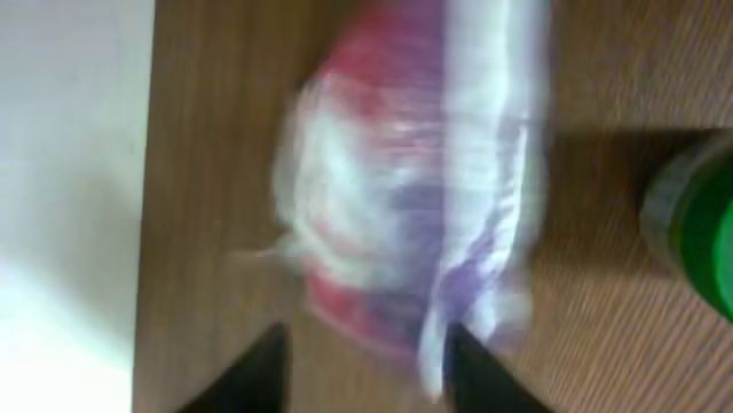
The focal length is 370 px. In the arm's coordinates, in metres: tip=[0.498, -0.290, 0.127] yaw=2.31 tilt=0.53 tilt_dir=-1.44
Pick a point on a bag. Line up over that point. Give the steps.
Bag: pixel (412, 196)
Spot straight below the gripper: (463, 239)
Error right in the picture ≈ -0.031 m
Error up in the picture ≈ 0.023 m
Picture right, in the arm's axes = (cos(yaw), sin(yaw)) = (cos(2.31), sin(2.31)) = (-0.674, 0.739)
Picture up, in the arm's axes = (-sin(yaw), cos(yaw)) = (-0.739, -0.674)
Move = error right × picture right + error up × picture up = -0.031 × (-0.674, 0.739) + 0.023 × (-0.739, -0.674) = (0.004, -0.038) m
Target = tip + move = (0.498, -0.290) + (0.004, -0.038) = (0.502, -0.328) m
Length of the move = √(0.004² + (-0.038)²) = 0.038 m
Lined up already (within 0.02 m)? 0.038 ≥ 0.02, so no
